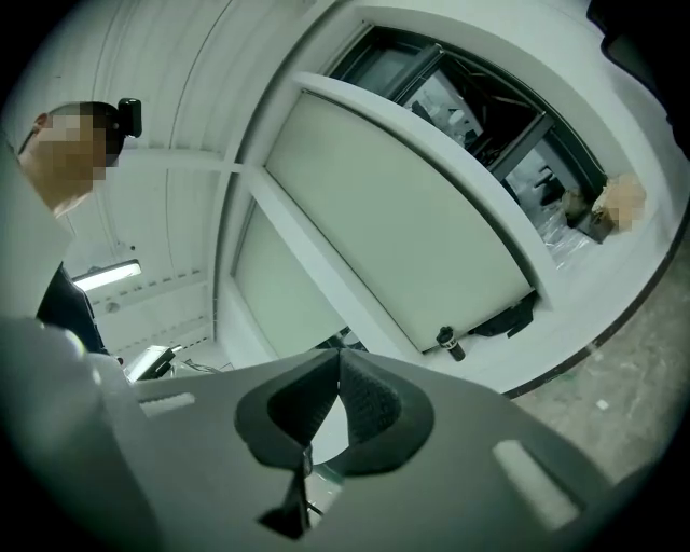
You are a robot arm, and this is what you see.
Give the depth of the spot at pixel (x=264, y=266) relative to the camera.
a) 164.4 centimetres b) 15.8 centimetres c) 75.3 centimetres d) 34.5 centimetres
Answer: a
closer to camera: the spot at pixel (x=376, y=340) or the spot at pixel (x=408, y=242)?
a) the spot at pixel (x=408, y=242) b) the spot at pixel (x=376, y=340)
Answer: a
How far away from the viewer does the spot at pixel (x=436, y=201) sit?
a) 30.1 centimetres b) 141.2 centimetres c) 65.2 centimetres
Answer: c
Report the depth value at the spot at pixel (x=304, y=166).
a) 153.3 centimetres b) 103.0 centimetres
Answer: b
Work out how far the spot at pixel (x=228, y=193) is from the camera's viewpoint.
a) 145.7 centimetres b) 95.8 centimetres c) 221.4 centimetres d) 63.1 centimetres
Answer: a
